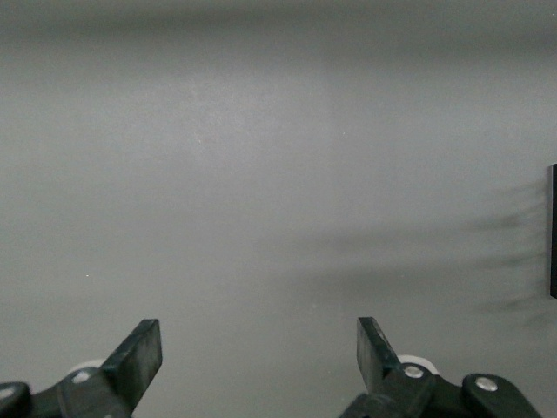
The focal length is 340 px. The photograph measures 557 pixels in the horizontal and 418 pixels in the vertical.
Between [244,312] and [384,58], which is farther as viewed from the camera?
[244,312]

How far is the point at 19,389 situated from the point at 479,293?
63.1 centimetres

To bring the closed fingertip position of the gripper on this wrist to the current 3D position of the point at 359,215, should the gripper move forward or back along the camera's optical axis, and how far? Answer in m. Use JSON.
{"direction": "forward", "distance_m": 0.387}

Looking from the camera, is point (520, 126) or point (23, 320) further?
point (23, 320)

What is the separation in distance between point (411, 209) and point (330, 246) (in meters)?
0.145

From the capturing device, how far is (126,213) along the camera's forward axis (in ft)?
1.829

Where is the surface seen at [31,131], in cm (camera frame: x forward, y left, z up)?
(54.0, 40.3, 13.2)

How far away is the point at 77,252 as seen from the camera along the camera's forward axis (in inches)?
22.39

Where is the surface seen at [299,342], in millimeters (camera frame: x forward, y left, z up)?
(585, -32, -226)

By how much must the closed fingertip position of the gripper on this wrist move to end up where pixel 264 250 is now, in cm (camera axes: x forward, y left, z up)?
(39.8, 1.8, 0.0)

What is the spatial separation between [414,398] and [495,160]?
55.5cm

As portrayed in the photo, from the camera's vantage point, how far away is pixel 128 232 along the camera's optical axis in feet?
1.845

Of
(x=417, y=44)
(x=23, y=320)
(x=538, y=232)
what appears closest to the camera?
(x=417, y=44)

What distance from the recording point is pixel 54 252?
56.9 cm

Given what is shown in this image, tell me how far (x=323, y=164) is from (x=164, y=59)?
0.296 metres

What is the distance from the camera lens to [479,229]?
552 mm

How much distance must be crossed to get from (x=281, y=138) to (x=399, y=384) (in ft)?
1.540

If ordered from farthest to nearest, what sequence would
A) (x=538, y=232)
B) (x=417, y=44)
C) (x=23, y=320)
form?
(x=23, y=320), (x=538, y=232), (x=417, y=44)

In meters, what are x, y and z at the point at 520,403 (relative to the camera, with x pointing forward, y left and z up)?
(0.090, -0.064, -0.051)

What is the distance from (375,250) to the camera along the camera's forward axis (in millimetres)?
560

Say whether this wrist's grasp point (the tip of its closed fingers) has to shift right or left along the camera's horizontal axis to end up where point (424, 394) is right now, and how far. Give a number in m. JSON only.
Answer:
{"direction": "right", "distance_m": 0.051}

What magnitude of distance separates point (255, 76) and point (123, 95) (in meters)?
0.212

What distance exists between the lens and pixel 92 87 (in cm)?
52.9

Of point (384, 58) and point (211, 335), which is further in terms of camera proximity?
point (211, 335)

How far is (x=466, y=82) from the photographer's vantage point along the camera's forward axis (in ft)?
1.702

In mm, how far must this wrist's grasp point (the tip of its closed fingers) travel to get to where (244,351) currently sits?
465

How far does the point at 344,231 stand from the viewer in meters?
0.556
